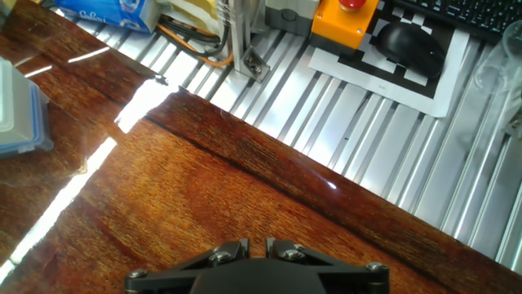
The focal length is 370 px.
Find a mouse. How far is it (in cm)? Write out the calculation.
Location: (406, 44)
Endpoints: (380, 31), (444, 61)
Size in pixels = √((444 - 380)² + (61 - 31)²) = 71 px
Actual size ≈ 10.3 cm
Distance = focal length · actual size / size in pixels = 370 · 10.3 / 71 = 53.7 cm
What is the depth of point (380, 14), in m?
0.59
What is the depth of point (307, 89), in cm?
54.3
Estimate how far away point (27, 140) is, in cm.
44.8
